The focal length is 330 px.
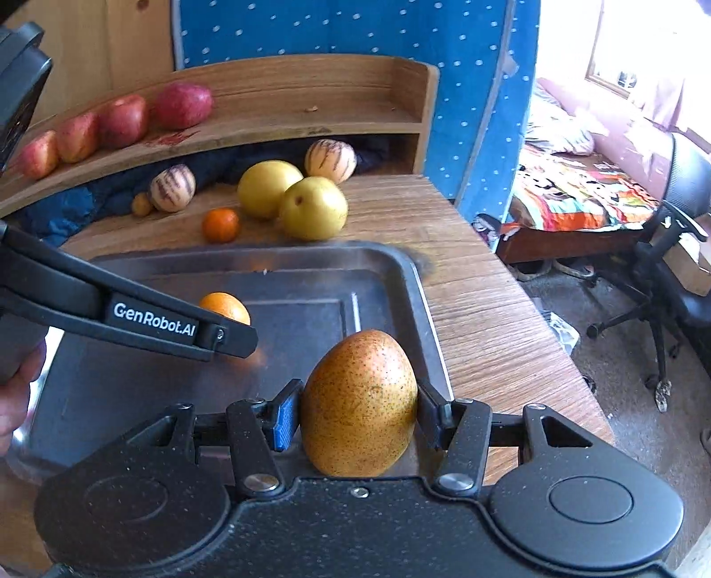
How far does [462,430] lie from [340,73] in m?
0.432

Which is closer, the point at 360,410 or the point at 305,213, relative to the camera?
the point at 360,410

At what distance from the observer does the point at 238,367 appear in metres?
0.191

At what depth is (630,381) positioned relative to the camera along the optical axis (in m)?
1.011

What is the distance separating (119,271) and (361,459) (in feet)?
0.836

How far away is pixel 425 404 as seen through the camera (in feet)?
0.376

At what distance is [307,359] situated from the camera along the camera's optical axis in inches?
7.83

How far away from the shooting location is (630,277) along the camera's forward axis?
1333 millimetres

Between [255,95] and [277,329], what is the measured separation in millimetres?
318

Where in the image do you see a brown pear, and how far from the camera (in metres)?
(360, 405), 0.112 metres

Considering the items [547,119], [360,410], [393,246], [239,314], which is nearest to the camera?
[360,410]

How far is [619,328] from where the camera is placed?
3.904ft

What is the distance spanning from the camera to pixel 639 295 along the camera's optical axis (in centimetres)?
116.5

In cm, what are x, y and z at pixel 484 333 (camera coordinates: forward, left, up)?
(22.0, -8.7, -1.9)

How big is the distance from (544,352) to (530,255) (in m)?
1.120

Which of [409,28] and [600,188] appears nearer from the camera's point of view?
[409,28]

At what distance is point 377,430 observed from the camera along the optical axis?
111 mm

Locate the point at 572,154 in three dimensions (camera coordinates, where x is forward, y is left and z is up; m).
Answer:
(1.620, -1.348, 0.960)

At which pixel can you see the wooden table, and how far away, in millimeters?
[480,311], 233 millimeters
